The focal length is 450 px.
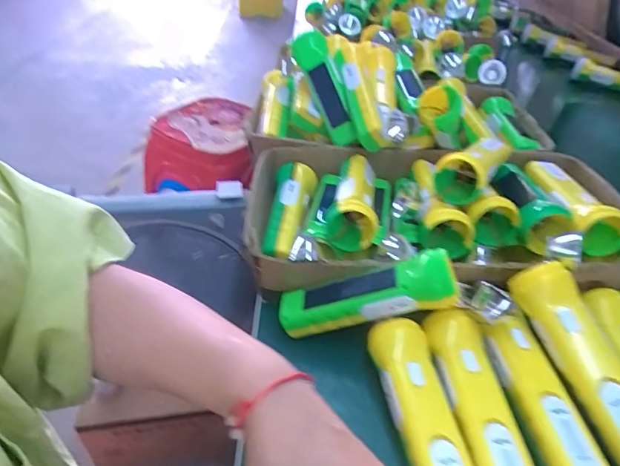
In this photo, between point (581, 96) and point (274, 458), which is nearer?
point (274, 458)

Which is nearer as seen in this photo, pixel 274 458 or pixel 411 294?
pixel 274 458

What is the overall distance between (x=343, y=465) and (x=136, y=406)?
30.49 inches

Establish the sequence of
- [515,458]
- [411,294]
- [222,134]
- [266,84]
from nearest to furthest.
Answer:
[515,458], [411,294], [266,84], [222,134]

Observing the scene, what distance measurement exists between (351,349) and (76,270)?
0.806 ft

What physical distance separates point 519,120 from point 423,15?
0.459 metres

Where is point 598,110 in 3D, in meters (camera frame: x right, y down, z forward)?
(0.714, -0.304, 1.106)

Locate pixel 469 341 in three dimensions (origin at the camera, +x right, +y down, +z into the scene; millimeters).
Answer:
(140, 95, 392)

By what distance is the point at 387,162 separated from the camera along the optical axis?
2.002ft

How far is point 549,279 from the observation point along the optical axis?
0.380m

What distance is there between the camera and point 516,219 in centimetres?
46.3

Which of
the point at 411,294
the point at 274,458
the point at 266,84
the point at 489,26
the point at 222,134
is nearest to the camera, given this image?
the point at 274,458

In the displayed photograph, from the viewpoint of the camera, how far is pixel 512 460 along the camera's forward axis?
32.2cm

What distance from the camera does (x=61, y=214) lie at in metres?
0.286

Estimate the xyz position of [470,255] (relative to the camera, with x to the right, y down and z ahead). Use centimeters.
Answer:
(16.4, 2.3, 45.6)

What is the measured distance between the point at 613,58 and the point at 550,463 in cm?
119.1

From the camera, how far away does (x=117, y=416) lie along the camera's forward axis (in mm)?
869

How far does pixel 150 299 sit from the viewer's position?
29.5 cm

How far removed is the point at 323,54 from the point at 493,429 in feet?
1.595

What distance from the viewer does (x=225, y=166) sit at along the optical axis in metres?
1.135

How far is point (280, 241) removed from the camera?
0.486 m

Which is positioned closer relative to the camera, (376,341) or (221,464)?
(376,341)

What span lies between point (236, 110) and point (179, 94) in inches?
55.30
